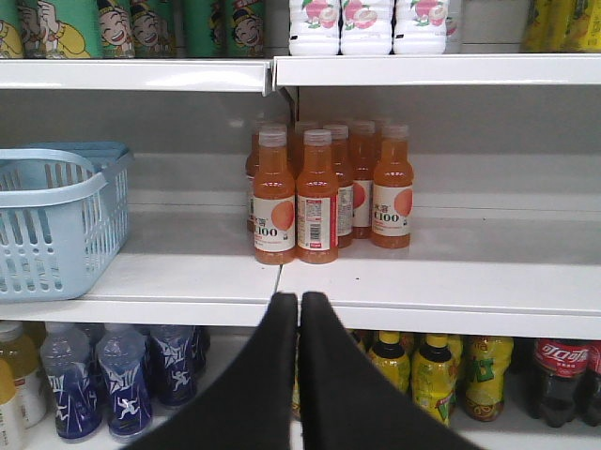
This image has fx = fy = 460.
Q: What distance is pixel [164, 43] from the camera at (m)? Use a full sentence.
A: Measured from the camera, pixel [164, 43] is 0.734 metres away.
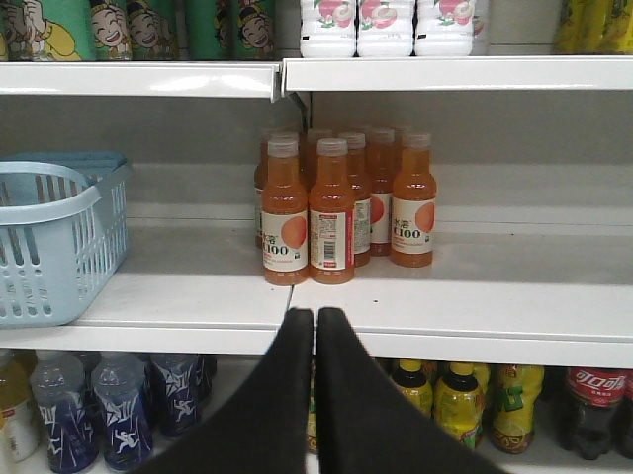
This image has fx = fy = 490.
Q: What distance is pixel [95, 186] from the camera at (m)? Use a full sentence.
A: Measured from the camera, pixel [95, 186] is 0.582 metres away.
